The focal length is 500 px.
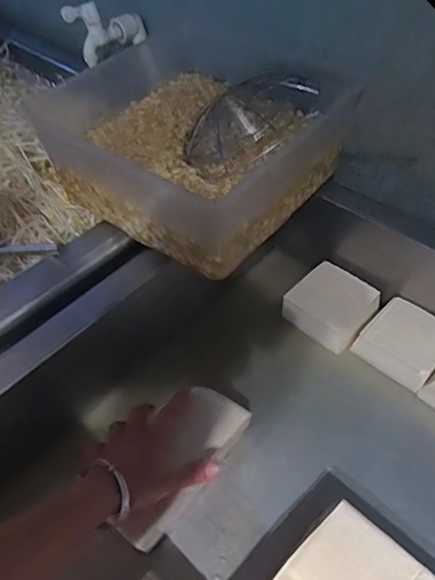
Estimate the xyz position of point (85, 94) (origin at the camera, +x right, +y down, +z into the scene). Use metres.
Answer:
(-0.165, -0.245, 0.621)

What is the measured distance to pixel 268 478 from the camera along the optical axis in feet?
1.860

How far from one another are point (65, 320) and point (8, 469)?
17.4cm

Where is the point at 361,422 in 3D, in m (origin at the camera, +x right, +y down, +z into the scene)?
(0.175, 0.161, 0.602)

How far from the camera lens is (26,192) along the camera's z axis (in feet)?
2.404

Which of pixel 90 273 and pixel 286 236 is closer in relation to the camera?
pixel 90 273

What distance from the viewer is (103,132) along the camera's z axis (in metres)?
0.632

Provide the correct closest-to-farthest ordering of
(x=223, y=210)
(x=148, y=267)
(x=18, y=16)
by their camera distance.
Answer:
(x=223, y=210), (x=148, y=267), (x=18, y=16)

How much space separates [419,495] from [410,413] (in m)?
0.099

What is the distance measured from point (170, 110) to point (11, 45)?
1.633 feet

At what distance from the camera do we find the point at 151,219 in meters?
0.554

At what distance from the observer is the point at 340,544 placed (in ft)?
1.428

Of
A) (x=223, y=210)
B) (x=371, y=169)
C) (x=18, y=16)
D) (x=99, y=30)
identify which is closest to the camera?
(x=223, y=210)

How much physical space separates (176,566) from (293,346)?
303 mm

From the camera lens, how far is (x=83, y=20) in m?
0.723

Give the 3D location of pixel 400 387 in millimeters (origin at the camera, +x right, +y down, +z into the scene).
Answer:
(232, 124, 629)

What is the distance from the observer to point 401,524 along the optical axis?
531 millimetres

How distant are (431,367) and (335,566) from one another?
0.893 ft

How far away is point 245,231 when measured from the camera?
20.79 inches

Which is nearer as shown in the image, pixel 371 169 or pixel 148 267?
pixel 148 267

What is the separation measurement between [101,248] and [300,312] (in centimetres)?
27.3

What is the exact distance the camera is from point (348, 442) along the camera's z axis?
0.585 m

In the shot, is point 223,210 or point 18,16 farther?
point 18,16
